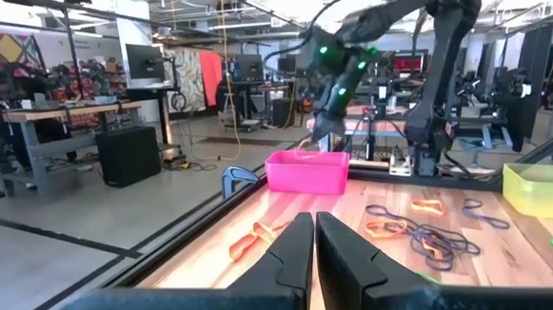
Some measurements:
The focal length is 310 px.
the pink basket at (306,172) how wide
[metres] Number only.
0.174

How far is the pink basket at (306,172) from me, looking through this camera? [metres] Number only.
0.659

